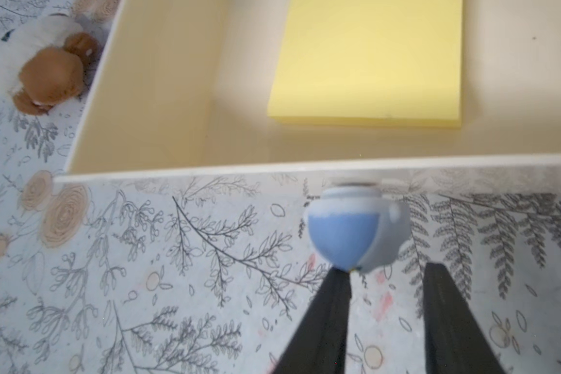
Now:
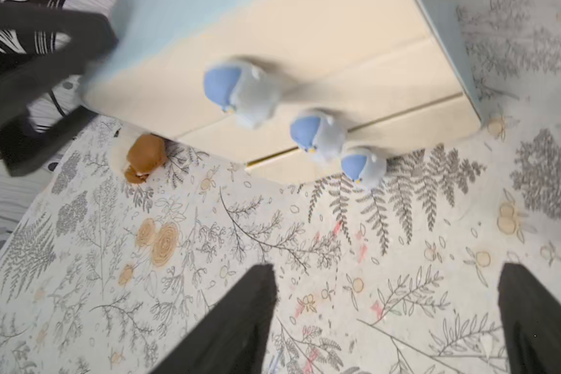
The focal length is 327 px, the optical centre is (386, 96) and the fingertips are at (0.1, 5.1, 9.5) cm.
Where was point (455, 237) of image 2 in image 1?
[544, 319]
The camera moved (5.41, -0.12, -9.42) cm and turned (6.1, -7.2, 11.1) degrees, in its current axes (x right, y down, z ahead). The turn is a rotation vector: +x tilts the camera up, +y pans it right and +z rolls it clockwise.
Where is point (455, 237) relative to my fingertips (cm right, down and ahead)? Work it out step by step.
Same point in image 1: (544, 319)
Lens distortion: small
Corrected for the turn = (544, 319) rotated by (-6.1, 7.2, -11.1) degrees = (667, 351)
Shift in x = 667 - 455 = 212 px
Pixels from centre = 667 - 386 = 281 px
Depth = (focal length × move right - pixels from centre × move ahead) / shift = (327 × 5.41 - 281 × (-9.42)) / 212 = (1769.07 - (-2647.02)) / 212 = 4416.09 / 212 = 20.8 cm
Right of the camera ≈ 4.4 cm
Down from the camera ≈ 8.4 cm
Offset = (right, down, depth) - fingertips = (4.4, 8.4, 20.8) - (0.1, 5.1, 9.5) = (4.3, 3.3, 11.3) cm
Would closing now pinch that exact spot? no
